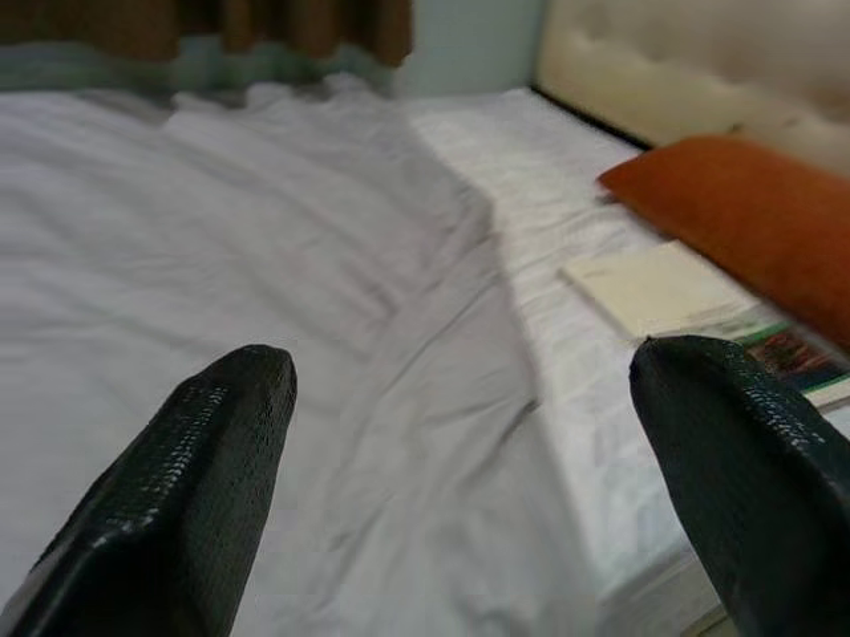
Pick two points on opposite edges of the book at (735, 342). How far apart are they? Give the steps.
Actual span ≈ 29.2 cm
Opposite edges: (604, 257), (829, 403)
Apparent span = √((829 - 604)² + (403 - 257)²) = 268 px
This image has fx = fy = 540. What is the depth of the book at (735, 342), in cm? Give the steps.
Distance = focal length × actual span / apparent span = 540 × 29.2 / 268 = 58.8 cm
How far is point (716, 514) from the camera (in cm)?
7.5
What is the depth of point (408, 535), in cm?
32.0
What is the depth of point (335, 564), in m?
0.312
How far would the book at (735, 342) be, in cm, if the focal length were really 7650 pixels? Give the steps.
Distance = focal length × actual span / apparent span = 7650 × 29.2 / 268 = 833.5 cm
